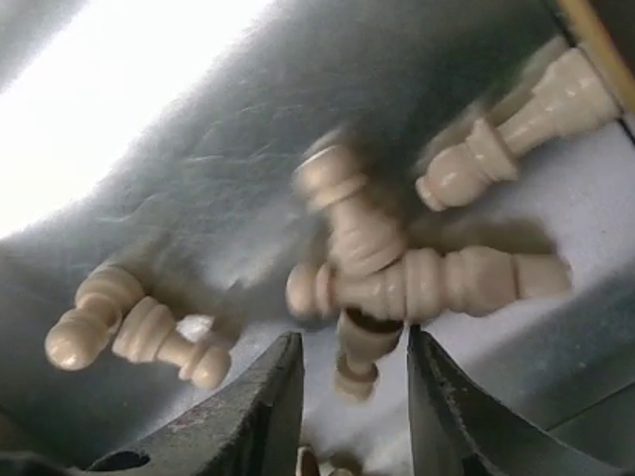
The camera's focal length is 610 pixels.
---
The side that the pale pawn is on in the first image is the left.
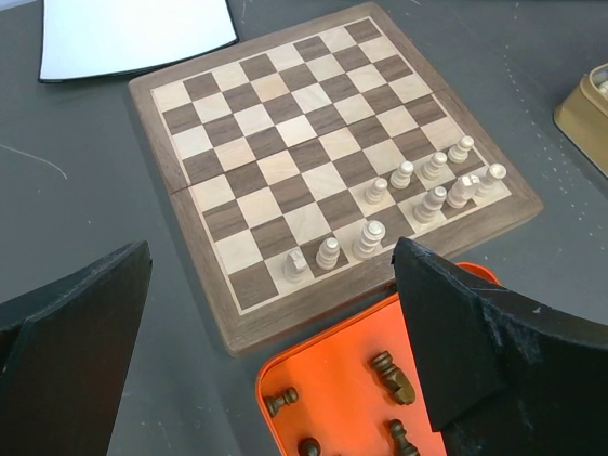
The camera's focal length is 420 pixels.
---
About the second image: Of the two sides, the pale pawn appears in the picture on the right.
